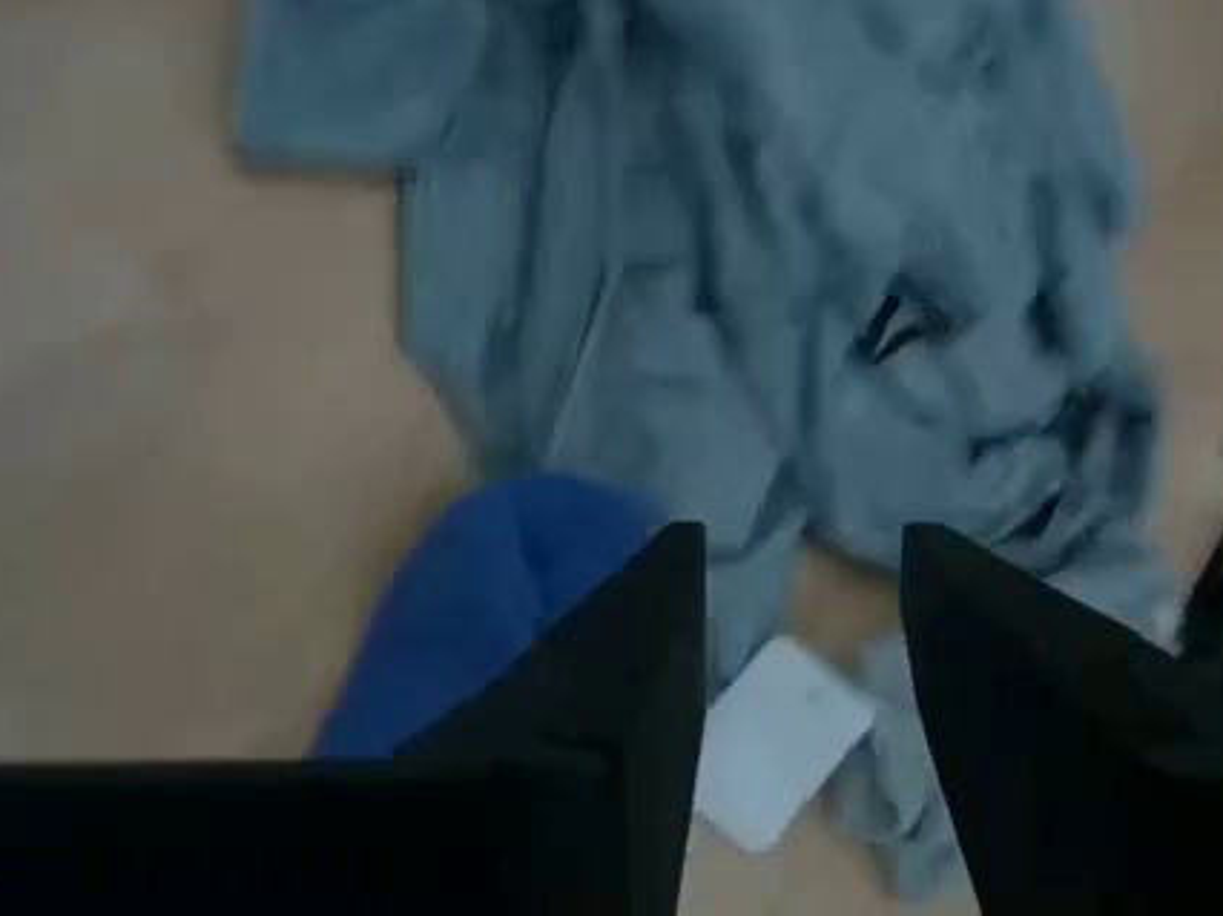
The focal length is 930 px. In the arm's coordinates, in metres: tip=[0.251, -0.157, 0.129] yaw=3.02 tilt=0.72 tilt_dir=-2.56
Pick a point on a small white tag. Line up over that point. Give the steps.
Small white tag: at (773, 742)
Spot straight below the gripper: (487, 537)
Gap right in the picture ≈ 0.084 m
Gap up in the picture ≈ -0.058 m
Picture right, in the arm's axes = (cos(yaw), sin(yaw)) = (cos(3.02), sin(3.02)) = (-0.993, 0.121)
Picture up, in the arm's axes = (-sin(yaw), cos(yaw)) = (-0.121, -0.993)
Move = gap right × picture right + gap up × picture up = 0.084 × (-0.993, 0.121) + (-0.058) × (-0.121, -0.993) = (-0.076, 0.068) m
New position = tip + move = (0.251, -0.157) + (-0.076, 0.068) = (0.175, -0.089) m
Distance to move = √((-0.076)² + 0.068²) = 0.102 m
Already lined up (within 0.02 m)? 0.102 ≥ 0.02, so no
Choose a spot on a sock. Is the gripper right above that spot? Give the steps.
Sock: at (500, 613)
Spot straight below the gripper: (487, 537)
Gap right in the picture ≈ 0.005 m
Gap up in the picture ≈ -0.018 m
Picture right, in the arm's axes = (cos(yaw), sin(yaw)) = (cos(3.02), sin(3.02)) = (-0.993, 0.121)
Picture up, in the arm's axes = (-sin(yaw), cos(yaw)) = (-0.121, -0.993)
Move = gap right × picture right + gap up × picture up = 0.005 × (-0.993, 0.121) + (-0.018) × (-0.121, -0.993) = (-0.003, 0.018) m
New position = tip + move = (0.251, -0.157) + (-0.003, 0.018) = (0.248, -0.139) m
Distance to move = √((-0.003)² + 0.018²) = 0.018 m
Lined up (within 0.02 m)? 0.018 < 0.02, so yes
